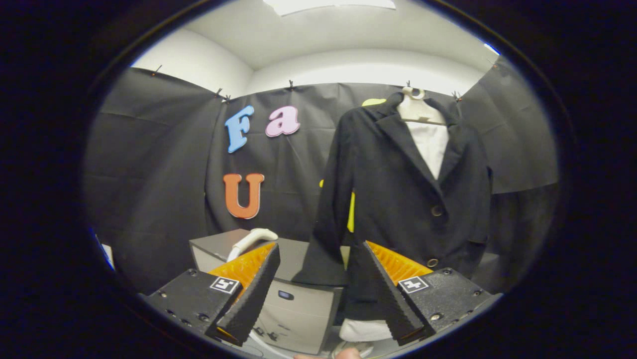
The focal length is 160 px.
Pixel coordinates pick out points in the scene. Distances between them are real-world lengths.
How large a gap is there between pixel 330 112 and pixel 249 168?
2.036 ft

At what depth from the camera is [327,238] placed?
0.393 metres

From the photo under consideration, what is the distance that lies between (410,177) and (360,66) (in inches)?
48.88

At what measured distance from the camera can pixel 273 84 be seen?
3.653 ft

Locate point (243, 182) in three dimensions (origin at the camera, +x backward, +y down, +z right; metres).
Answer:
(-0.929, -0.023, -0.488)

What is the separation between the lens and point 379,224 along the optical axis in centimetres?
28.6

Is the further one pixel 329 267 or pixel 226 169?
pixel 226 169

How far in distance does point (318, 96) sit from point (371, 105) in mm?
643

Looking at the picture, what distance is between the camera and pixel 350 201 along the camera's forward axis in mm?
347

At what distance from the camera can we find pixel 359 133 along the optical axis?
1.144 ft

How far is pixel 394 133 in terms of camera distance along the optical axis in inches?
11.97

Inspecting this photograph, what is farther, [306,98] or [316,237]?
[306,98]

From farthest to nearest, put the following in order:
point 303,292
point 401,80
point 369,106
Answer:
point 401,80, point 369,106, point 303,292

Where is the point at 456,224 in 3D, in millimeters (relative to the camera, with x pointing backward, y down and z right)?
(-239, 90, 272)

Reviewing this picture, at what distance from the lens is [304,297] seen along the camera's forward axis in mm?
310

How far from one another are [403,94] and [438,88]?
2.949 feet

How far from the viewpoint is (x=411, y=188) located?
0.280 meters
